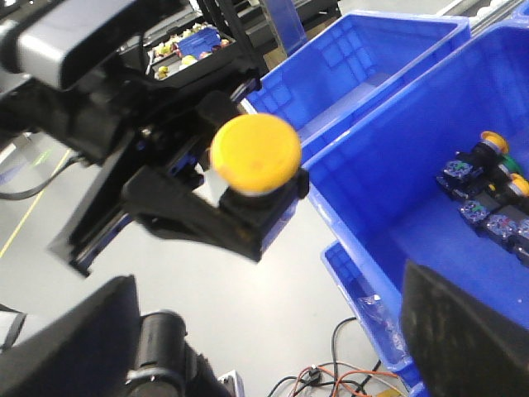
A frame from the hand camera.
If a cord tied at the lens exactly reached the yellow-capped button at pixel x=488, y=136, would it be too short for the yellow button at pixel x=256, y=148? no
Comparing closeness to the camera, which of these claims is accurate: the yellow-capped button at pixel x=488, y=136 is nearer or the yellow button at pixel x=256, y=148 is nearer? the yellow button is nearer
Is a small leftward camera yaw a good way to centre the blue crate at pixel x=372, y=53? no
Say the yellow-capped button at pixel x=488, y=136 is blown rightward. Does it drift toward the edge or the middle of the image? the edge
